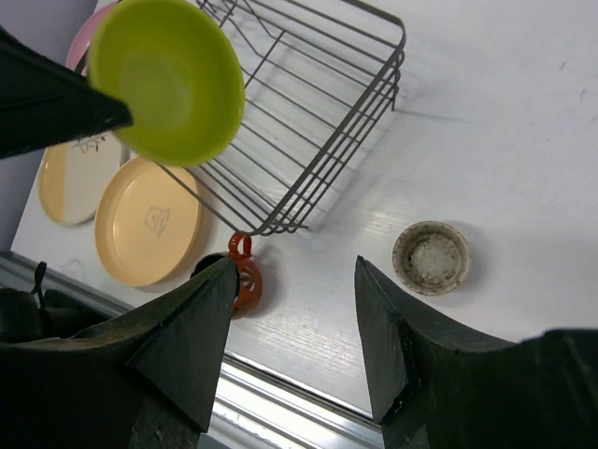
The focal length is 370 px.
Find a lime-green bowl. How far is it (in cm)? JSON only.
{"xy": [161, 56], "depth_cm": 25.1}
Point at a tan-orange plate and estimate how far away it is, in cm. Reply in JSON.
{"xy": [148, 219], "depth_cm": 55.2}
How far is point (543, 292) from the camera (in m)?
0.345
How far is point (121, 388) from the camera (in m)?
0.060
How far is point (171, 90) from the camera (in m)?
0.260
